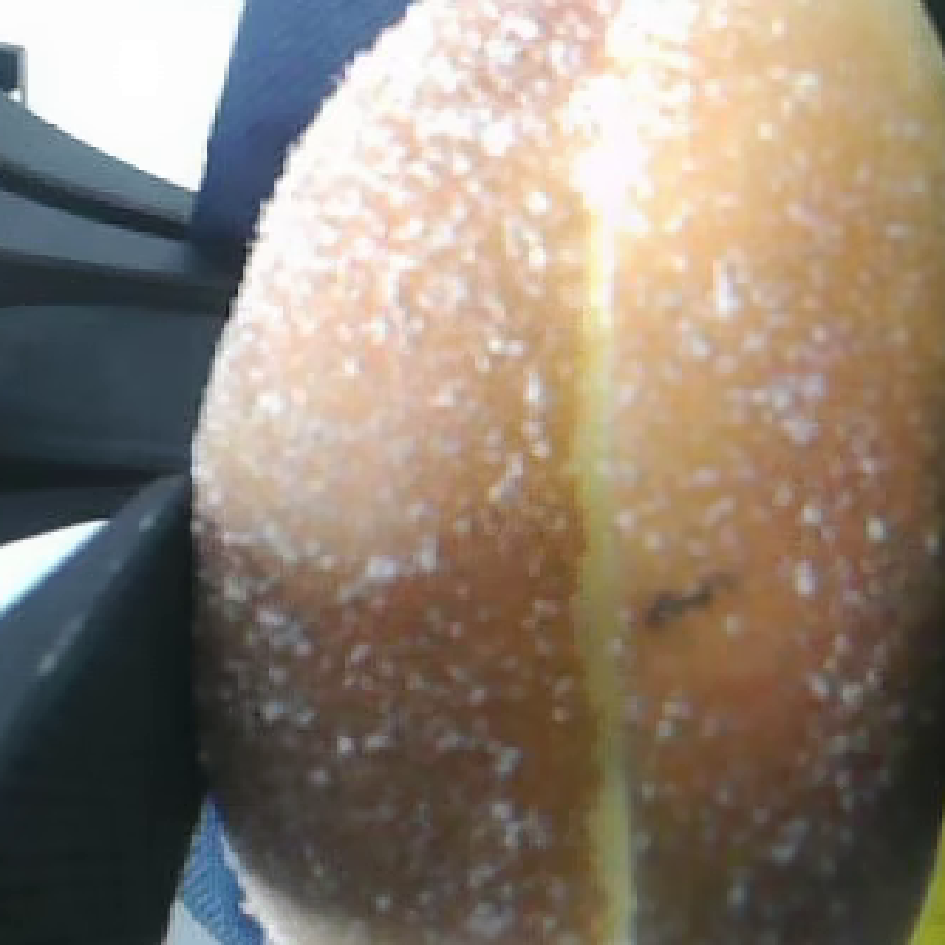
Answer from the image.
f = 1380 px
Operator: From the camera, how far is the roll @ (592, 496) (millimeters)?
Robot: Somewhere near 89 mm.
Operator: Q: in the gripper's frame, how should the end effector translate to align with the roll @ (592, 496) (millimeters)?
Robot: The move is 0 mm to the right and 24 mm up.
